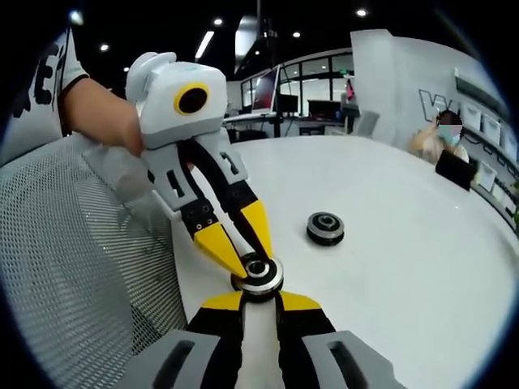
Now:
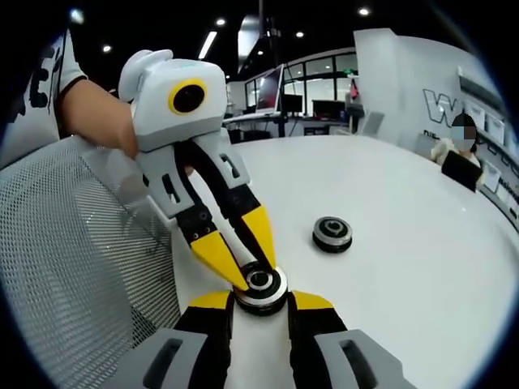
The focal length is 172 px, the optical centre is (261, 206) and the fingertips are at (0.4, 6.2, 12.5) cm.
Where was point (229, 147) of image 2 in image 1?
[229, 146]
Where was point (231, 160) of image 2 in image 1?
[230, 157]
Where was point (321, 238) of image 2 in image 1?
[314, 232]
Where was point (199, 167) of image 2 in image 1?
[201, 164]
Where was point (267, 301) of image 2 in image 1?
[263, 287]
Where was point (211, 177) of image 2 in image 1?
[211, 174]
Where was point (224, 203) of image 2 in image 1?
[224, 198]
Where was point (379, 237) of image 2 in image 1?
[370, 232]
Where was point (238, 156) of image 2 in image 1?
[237, 154]
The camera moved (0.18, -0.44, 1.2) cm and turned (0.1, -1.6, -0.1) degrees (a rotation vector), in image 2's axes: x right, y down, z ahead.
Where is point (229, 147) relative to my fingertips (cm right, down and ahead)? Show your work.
In image 1: (229, 146)
Lens distortion: small
With the camera's turn undone = (229, 146) rotated by (-0.1, 1.6, 0.1) degrees = (234, 147)
Disparity in x = 234 - 229 = 5 px, too small to triangulate
Depth by eye ≈ 13.8 cm
Right of the camera ≈ -2.7 cm
Down from the camera ≈ -5.0 cm
From the fingertips = (right, down, depth) - fingertips = (-2.7, -5.0, 13.8) - (0.4, 6.2, 12.5) = (-3.1, -11.2, 1.3) cm
Is that point where the fingertips would close? no
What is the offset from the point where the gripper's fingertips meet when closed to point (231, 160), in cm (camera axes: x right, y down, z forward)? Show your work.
In image 1: (230, 157)
Lens distortion: small
With the camera's turn undone = (230, 157) rotated by (-0.1, 1.6, 0.1) degrees = (235, 158)
Disparity in x = 235 - 231 = 4 px, too small to triangulate
Depth by eye ≈ 13.6 cm
Right of the camera ≈ -2.4 cm
Down from the camera ≈ -3.8 cm
From the fingertips = (right, down, depth) - fingertips = (-2.4, -3.8, 13.6) - (0.4, 6.2, 12.5) = (-2.8, -10.0, 1.1) cm
Is that point where the fingertips would close? no
